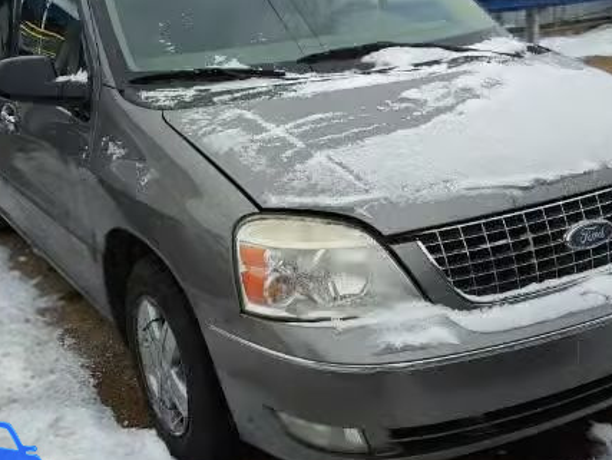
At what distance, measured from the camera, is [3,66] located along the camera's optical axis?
3386 millimetres

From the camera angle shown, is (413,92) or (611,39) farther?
(611,39)

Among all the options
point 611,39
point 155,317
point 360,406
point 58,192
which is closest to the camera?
point 360,406

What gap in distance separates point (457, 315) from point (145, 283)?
1105 millimetres

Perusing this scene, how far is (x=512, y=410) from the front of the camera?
2.56 meters

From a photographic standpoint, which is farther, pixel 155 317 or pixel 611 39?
pixel 611 39

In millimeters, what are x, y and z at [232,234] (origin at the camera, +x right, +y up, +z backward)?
(-202, -12, -2568)

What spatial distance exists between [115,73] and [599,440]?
6.82 ft

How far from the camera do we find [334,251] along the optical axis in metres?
2.47

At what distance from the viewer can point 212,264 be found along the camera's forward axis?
263 cm

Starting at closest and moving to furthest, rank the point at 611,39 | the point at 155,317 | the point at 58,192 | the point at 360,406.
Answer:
the point at 360,406 → the point at 155,317 → the point at 58,192 → the point at 611,39

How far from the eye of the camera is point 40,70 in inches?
134

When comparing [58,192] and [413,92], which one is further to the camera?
[58,192]

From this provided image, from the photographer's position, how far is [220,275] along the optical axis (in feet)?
8.54

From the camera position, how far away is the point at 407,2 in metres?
4.01

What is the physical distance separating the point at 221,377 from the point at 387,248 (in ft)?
2.13

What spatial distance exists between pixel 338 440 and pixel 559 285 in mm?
750

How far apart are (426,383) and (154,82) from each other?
5.01ft

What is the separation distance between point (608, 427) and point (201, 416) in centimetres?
136

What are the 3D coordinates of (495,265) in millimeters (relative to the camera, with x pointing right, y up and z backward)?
(519, -98, -2534)

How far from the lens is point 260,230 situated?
2.54 meters

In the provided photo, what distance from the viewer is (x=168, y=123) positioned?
2.97 metres

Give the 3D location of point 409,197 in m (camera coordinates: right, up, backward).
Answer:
(0.28, 0.09, -2.51)
